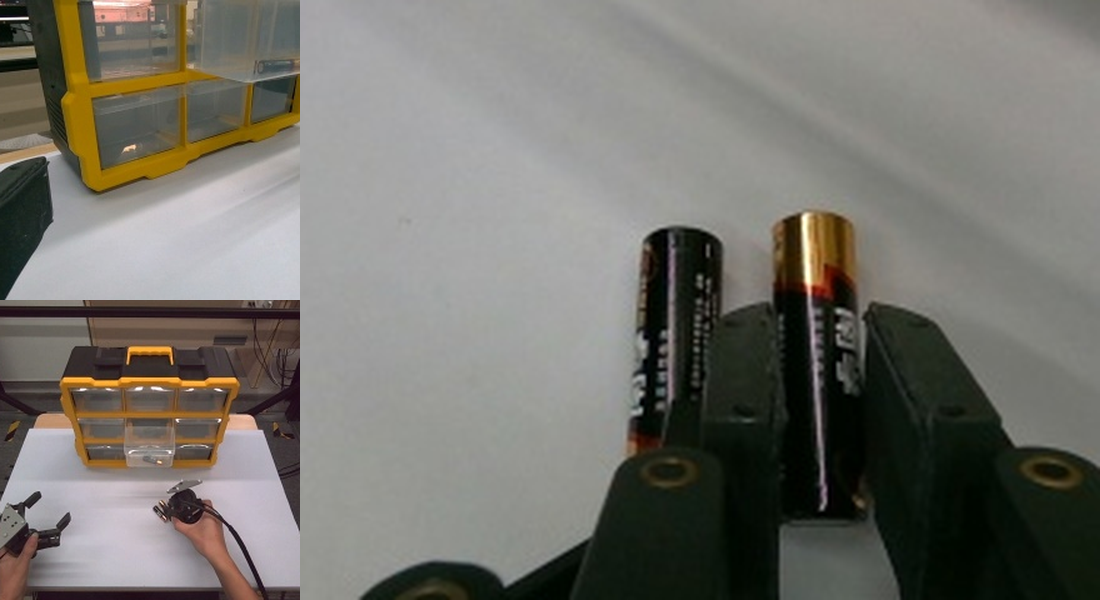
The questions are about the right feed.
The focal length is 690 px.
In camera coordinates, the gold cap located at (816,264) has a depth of 9.7 centimeters.
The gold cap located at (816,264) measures 1.1 centimeters across.
